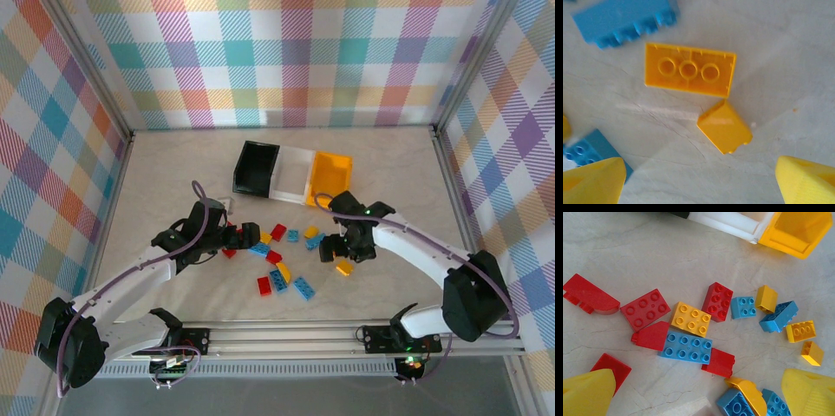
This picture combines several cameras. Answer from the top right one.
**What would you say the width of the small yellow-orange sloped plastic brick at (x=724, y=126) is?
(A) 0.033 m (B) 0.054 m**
A

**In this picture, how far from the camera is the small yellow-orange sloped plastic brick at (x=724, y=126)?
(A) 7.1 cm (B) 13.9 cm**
B

